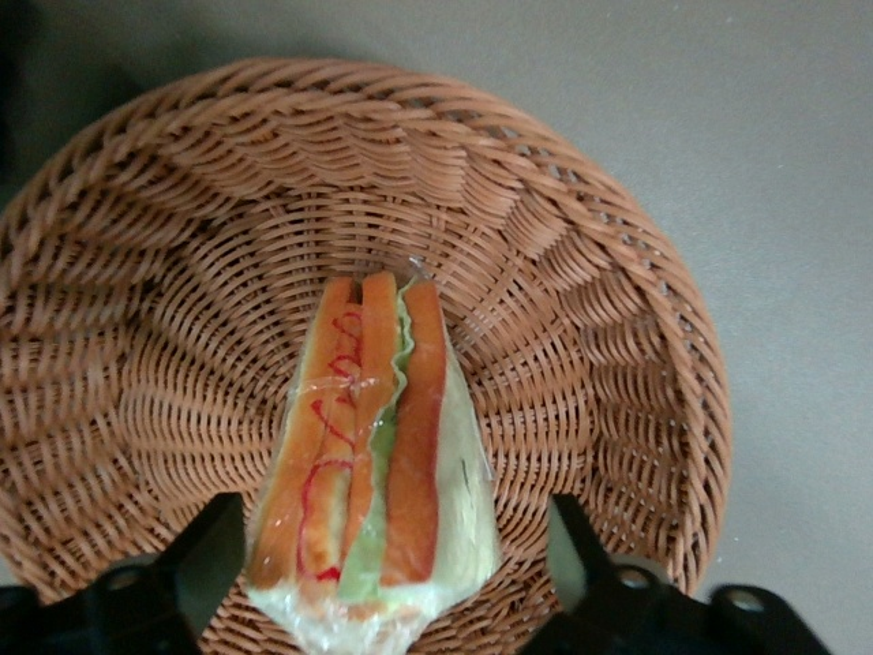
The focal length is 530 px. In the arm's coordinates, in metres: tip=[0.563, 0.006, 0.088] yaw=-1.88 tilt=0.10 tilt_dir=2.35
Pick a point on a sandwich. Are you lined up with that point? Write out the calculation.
Sandwich: at (375, 471)
Where the gripper would land: (401, 504)
Error right in the picture ≈ -0.003 m
Error up in the picture ≈ 0.024 m
Picture right, in the arm's axes = (cos(yaw), sin(yaw)) = (cos(-1.88), sin(-1.88)) = (-0.304, -0.953)
Picture up, in the arm's axes = (-sin(yaw), cos(yaw)) = (0.953, -0.304)
Move = error right × picture right + error up × picture up = -0.003 × (-0.304, -0.953) + 0.024 × (0.953, -0.304) = (0.024, -0.004) m
Target = tip + move = (0.563, 0.006) + (0.024, -0.004) = (0.587, 0.002) m
Length of the move = √(0.024² + (-0.004)²) = 0.024 m
Lined up (within 0.02 m)? 0.024 ≥ 0.02, so no
